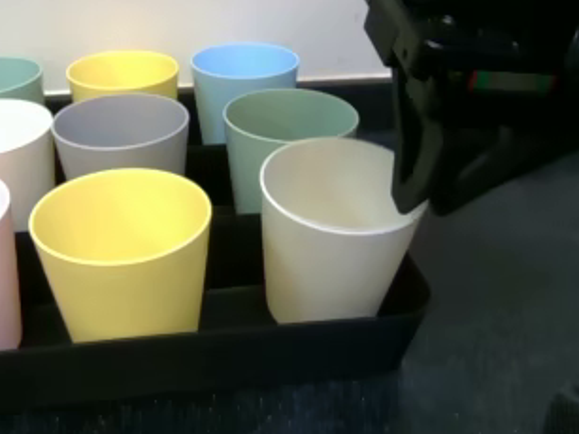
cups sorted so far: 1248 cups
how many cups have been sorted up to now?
1248 cups have been sorted so far.
Find the distance between the point at 219,104 and the black tray at 123,372. Tell me briefly.
That's roughly 21.0 cm.
I'd like to know which is nearer the camera: the point at 219,104 or the point at 381,334. Tell me briefly.
the point at 381,334
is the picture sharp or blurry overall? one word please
blurry
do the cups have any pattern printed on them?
no, the cups look plain, each in one solid colour.
For this image, determine the depth of the black tray at 123,372. Tell me briefly.
Close to 26.0 cm.
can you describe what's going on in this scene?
several pastel cups are set out in rows in a black holder on a dark surface, with a pale wall behind them. a black gripper comes in from the upper right, with a finger right by the rim of the off-white cup at the front.
Find the distance between the point at 510,225 and the camera. Tell me briefly.
Somewhere near 42.6 cm.
